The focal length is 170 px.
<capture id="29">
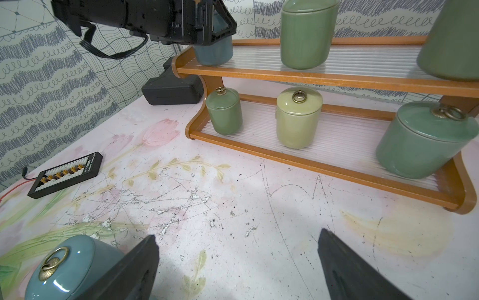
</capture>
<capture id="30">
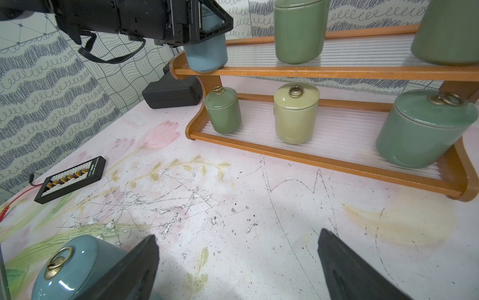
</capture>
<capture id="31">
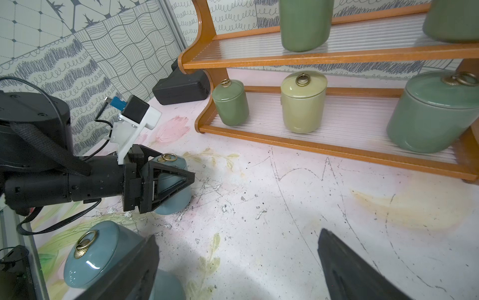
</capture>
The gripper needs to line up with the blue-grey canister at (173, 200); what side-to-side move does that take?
11.2 centimeters left to line up with the blue-grey canister at (173, 200).
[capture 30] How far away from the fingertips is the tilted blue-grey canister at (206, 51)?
About 28.3 centimeters from the tilted blue-grey canister at (206, 51).
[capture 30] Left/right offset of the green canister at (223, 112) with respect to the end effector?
Looks like 3.2 centimeters left.
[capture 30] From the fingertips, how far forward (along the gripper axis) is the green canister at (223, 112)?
28.4 centimeters or so.
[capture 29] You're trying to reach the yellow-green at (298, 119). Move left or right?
Right, as far as I can tell.
